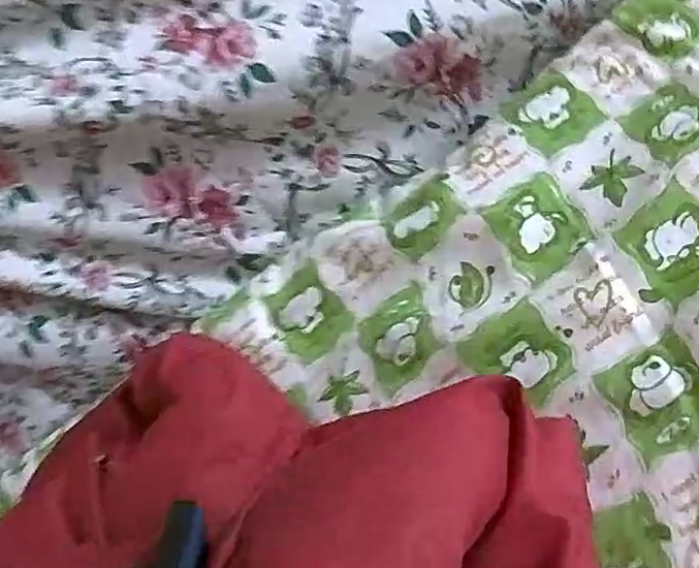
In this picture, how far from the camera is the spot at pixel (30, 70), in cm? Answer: 27.9
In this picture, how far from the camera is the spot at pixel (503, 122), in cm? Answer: 29.6
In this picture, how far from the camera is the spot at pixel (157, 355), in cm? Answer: 30.3
